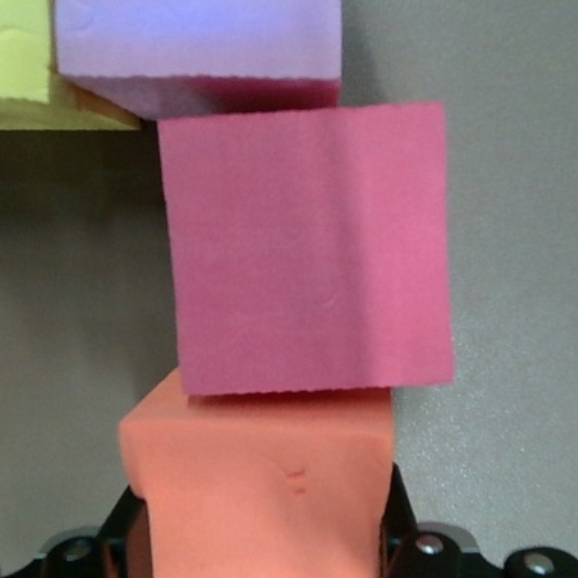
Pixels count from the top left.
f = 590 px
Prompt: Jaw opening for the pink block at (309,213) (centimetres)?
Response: That'd be about 5.8 cm.

